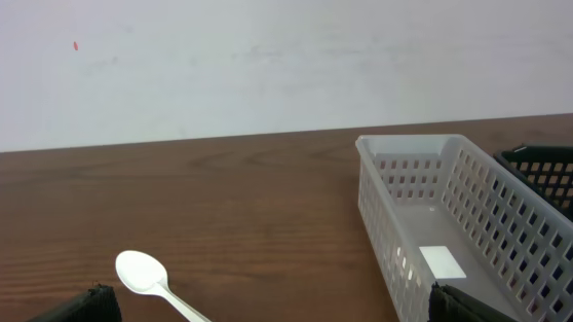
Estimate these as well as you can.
If every pixel's y were replaced by height minus y, which side would the white basket near [472, 231] land on, left or right?
Right

Is the spoon near [180, 302] more or less of a hazard to an arm working on the left side of the view than to one on the right?
More

